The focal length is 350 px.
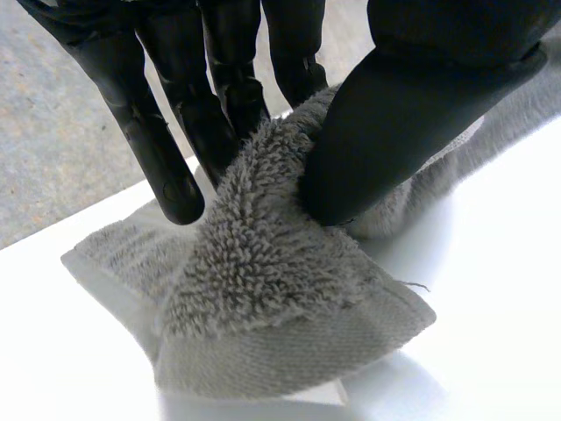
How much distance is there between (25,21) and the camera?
18.24 inches

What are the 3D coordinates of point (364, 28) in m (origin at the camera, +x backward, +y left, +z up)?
(-0.718, -0.174, 0.389)

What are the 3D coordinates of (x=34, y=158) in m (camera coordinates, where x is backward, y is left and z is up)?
(-0.503, 0.364, 0.081)

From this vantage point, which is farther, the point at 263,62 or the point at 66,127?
the point at 263,62

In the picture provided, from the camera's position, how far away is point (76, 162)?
0.529 meters

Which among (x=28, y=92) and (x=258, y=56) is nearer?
(x=28, y=92)

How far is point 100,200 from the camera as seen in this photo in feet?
1.825

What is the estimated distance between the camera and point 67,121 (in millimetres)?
511

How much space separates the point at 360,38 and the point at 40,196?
0.662 metres

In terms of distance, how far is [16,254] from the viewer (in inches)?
17.87

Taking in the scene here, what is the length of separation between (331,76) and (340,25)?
9.9 cm

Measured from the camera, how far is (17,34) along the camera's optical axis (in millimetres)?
463

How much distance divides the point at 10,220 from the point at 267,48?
1.661 ft

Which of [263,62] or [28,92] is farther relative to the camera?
[263,62]

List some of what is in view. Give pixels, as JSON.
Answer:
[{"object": "towel", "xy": [264, 290]}]

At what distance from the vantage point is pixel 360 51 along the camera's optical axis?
723mm

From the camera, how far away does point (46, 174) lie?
1.686ft

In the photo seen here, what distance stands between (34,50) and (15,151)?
144mm
